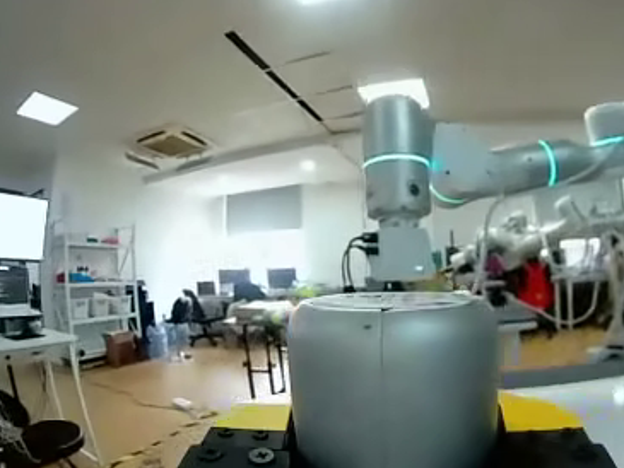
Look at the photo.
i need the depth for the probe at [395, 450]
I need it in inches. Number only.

2.5

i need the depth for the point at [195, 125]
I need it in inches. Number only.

144.6

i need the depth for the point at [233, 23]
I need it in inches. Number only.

82.7

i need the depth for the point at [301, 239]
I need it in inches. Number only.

204.0

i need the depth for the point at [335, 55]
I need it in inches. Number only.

100.7

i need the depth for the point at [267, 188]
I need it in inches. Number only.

214.7

